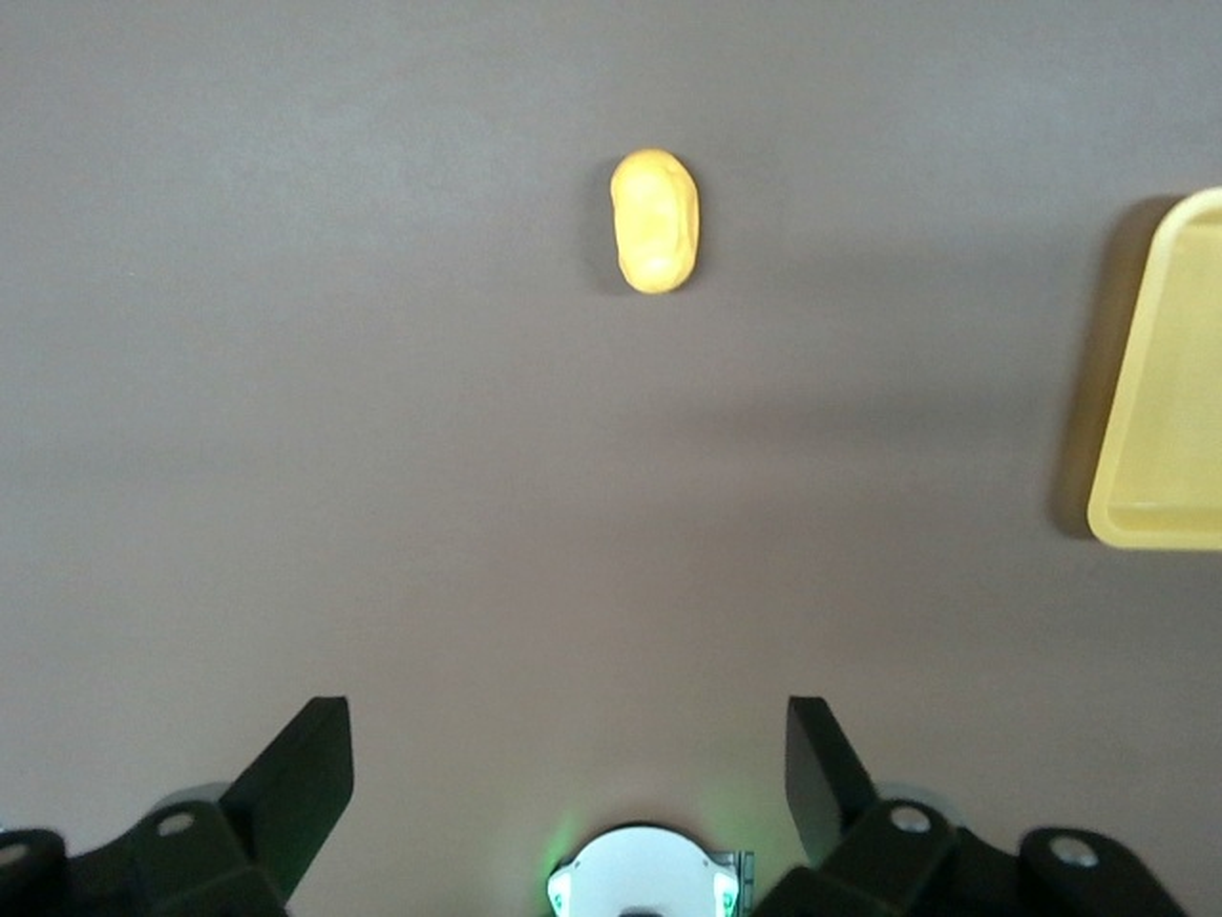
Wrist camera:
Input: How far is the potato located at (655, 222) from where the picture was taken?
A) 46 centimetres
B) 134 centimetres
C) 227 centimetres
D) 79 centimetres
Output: A)
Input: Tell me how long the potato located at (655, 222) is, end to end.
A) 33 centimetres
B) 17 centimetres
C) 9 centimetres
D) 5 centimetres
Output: C)
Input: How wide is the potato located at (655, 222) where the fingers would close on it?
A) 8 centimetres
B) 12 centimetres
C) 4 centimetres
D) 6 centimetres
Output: D)
